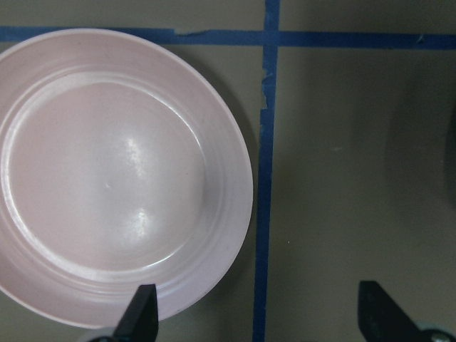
Shift the hand to face the pink plate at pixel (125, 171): how much over and up or down? Tell me briefly.
Just 8.7 cm to the left and 4.9 cm up.
how far till the fingertips are even with the pink plate
Tell me briefly.
I'd say 8.1 cm.
